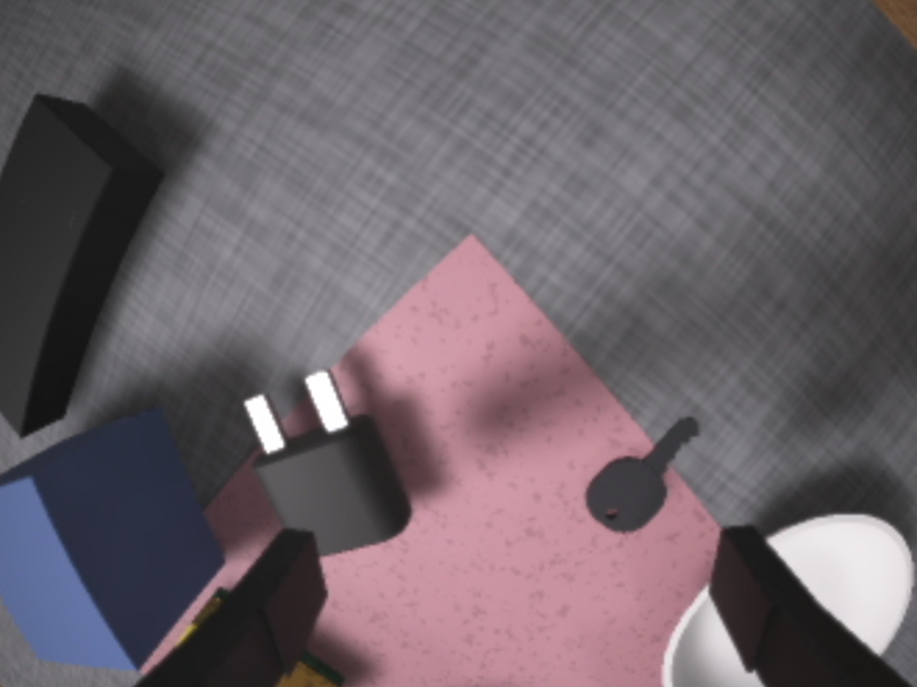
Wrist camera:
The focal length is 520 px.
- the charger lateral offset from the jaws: left: 51 millimeters
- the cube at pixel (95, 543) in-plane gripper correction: left: 118 millimeters and down: 1 millimeter
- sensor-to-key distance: 155 millimeters
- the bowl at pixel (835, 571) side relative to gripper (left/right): right
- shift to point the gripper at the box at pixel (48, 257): left: 146 millimeters and up: 79 millimeters
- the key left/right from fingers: right: 37 millimeters
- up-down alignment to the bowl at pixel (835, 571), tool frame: down: 42 millimeters
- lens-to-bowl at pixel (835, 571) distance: 165 millimeters
